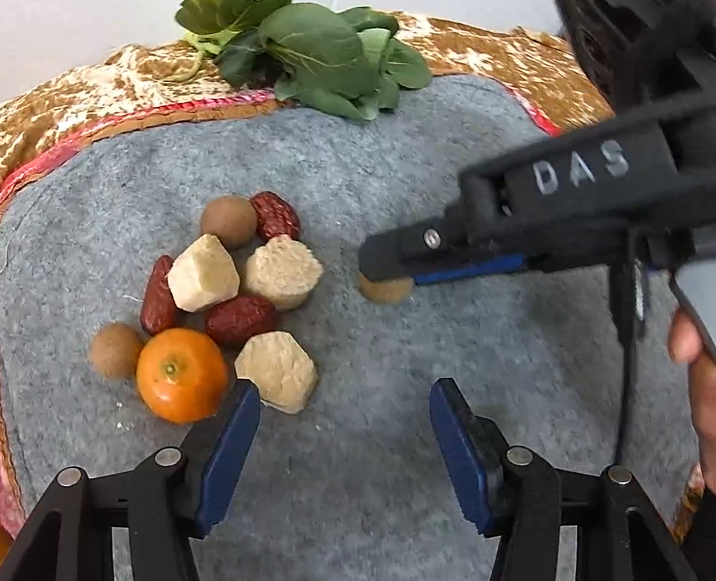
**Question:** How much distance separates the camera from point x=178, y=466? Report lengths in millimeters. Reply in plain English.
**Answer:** 68 mm, roughly.

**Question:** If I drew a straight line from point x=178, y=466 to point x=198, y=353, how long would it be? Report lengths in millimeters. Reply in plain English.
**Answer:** roughly 51 mm

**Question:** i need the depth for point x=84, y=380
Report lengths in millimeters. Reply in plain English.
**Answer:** 109 mm.

